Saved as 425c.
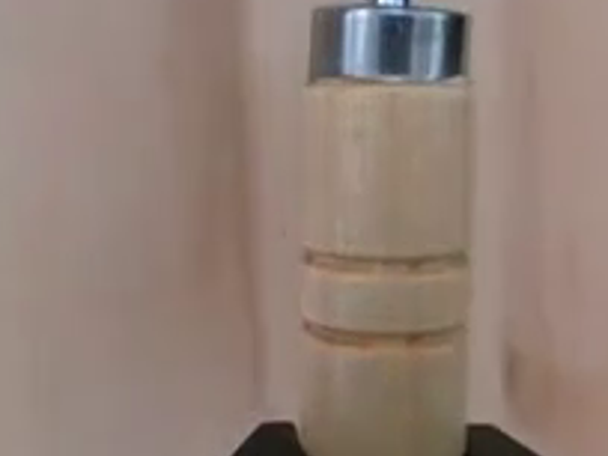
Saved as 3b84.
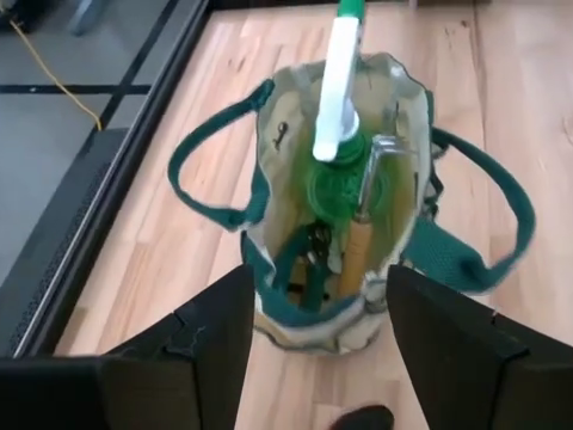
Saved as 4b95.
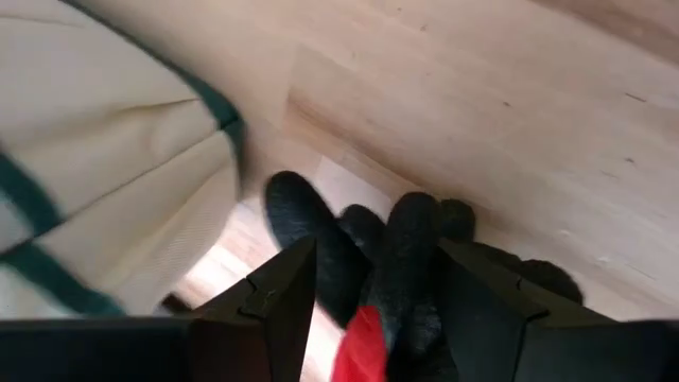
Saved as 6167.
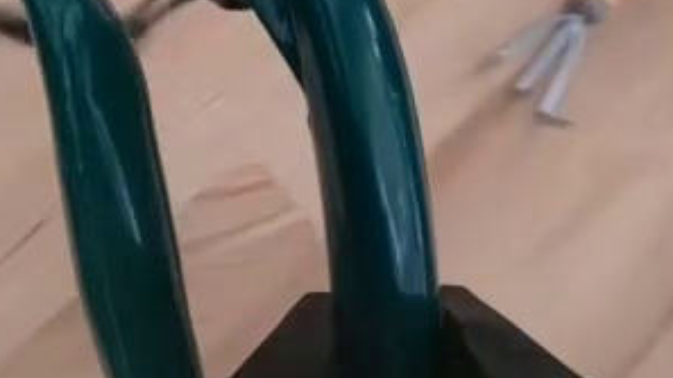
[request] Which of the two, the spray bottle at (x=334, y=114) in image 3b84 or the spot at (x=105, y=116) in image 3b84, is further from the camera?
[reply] The spot at (x=105, y=116) in image 3b84 is further away.
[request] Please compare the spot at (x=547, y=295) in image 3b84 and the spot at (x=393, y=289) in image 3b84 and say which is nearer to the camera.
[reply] The nearer one is the spot at (x=393, y=289) in image 3b84.
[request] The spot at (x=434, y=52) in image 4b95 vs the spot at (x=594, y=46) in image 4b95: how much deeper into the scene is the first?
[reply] I'd say 22 mm.
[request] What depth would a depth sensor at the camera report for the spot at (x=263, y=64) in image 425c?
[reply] Looks like 174 mm.
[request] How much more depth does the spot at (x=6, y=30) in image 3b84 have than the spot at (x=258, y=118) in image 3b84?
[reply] Estimated 2271 mm.
